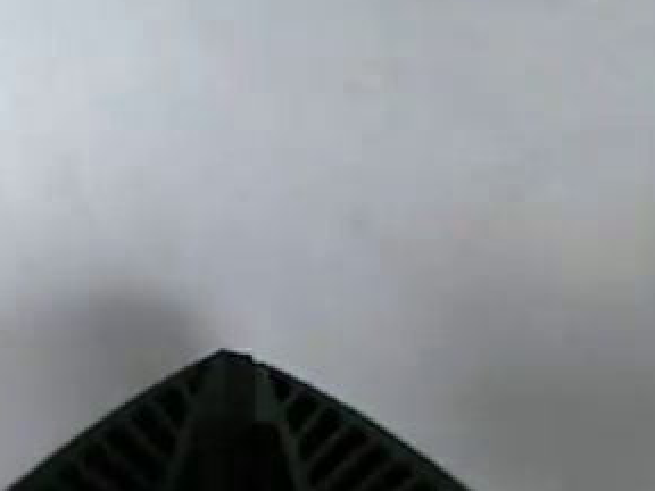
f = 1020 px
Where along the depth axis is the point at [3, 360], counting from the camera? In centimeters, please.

Its depth is about 14.5 cm.

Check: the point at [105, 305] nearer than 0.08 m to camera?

no

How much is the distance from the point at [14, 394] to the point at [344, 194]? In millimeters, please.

~55 mm

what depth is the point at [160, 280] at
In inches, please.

Approximately 5.7 in.

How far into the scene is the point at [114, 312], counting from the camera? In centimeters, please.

The depth is 14.5 cm.

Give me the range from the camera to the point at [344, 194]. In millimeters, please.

Estimated at 145 mm.

